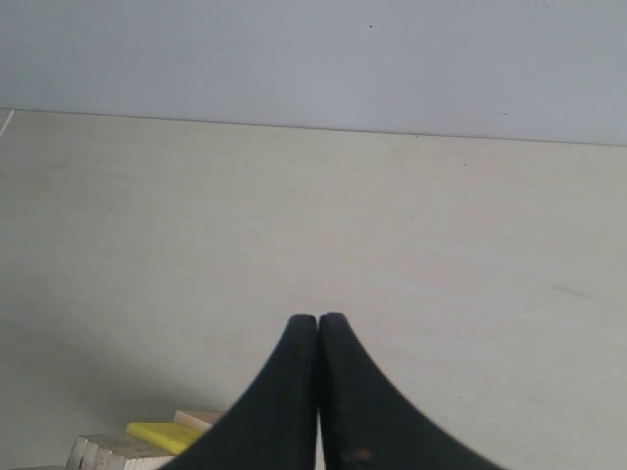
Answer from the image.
The yellow cube @ (162, 433) has a depth from the camera of 373 mm.
Comparing how far the point at (173, 431) and the point at (302, 291) are from the camera, the nearer is the point at (173, 431).
The point at (223, 83) is at a depth of 586 mm.
The point at (183, 350) appears at a camera distance of 560 mm.
Of the point at (74, 338) and the point at (432, 50), the one sitting further away is the point at (74, 338).
In camera coordinates, the point at (409, 318) has a depth of 463 mm.
